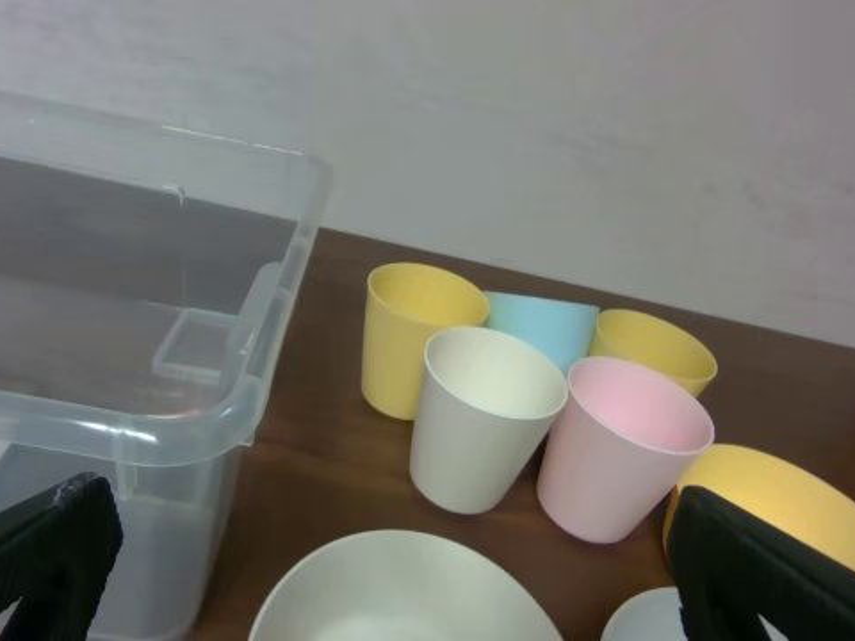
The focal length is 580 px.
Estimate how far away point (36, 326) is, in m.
0.364
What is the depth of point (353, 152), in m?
0.543
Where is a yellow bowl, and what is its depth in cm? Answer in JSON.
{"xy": [768, 486], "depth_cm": 34.1}
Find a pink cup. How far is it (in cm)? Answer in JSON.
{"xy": [633, 444], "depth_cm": 27.0}
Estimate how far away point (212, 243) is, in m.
0.365
